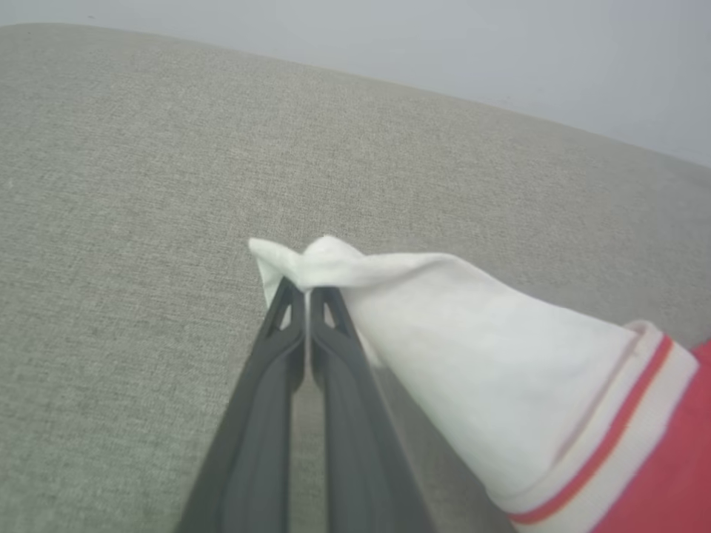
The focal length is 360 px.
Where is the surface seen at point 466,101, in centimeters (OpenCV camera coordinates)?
(10.8, -16.2, 35.9)

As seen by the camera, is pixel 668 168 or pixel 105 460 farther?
pixel 668 168

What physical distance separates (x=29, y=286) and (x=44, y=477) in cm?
8.0

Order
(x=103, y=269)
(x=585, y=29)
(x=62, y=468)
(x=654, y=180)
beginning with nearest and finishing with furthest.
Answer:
(x=62, y=468)
(x=103, y=269)
(x=654, y=180)
(x=585, y=29)

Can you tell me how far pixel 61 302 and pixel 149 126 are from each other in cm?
13.8

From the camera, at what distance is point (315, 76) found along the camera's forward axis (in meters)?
0.34

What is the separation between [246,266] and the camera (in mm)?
175

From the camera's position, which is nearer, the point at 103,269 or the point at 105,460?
the point at 105,460

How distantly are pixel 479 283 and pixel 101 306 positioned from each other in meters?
0.15

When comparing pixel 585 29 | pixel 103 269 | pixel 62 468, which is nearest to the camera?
pixel 62 468

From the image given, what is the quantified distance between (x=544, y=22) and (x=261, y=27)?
0.39 m

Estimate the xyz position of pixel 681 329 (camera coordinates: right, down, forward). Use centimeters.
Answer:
(18.5, 3.6, 21.7)

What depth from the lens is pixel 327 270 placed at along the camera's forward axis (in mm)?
88

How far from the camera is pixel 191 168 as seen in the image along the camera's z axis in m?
0.21

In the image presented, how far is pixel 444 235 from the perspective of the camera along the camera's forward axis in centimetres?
21.9

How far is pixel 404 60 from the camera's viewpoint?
530mm

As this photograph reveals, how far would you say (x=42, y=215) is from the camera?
0.544 feet

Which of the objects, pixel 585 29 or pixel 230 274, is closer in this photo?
pixel 230 274

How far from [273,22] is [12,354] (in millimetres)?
526

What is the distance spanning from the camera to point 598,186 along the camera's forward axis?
0.30 m

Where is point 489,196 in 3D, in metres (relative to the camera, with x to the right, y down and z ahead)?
(0.091, -0.048, 0.255)

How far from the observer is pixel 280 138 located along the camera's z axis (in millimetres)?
246

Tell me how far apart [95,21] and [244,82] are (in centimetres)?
40.5
